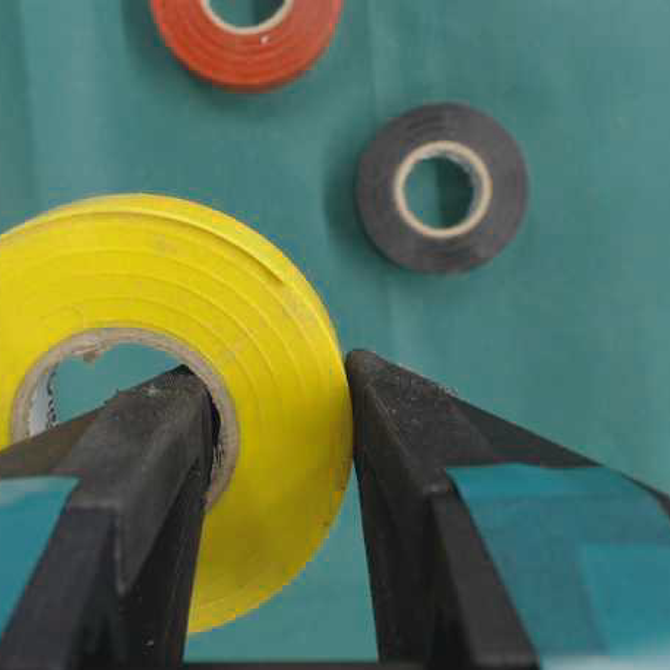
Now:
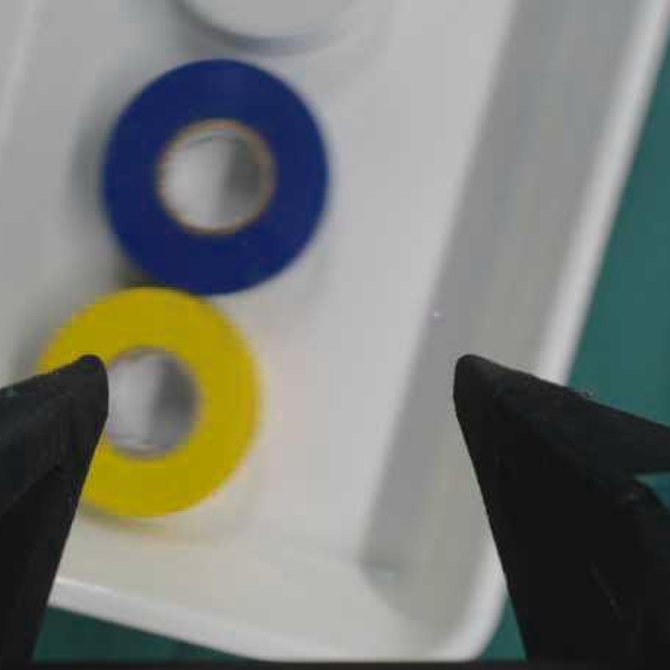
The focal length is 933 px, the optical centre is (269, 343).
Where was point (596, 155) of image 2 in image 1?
out of view
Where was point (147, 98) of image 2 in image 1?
out of view
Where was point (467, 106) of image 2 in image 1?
out of view
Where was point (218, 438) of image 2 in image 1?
out of view
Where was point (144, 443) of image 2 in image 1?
out of view
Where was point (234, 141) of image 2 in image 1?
out of view
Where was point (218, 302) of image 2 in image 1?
out of view
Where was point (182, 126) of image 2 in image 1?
out of view
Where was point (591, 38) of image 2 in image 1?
out of view
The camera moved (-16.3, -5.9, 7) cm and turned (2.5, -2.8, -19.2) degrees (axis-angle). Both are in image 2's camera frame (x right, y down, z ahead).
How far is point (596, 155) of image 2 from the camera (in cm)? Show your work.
In image 1: out of view, so can't triangulate
Depth ≈ 27.9 cm
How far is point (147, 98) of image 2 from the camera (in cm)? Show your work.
In image 1: out of view, so can't triangulate
Depth ≈ 30.4 cm
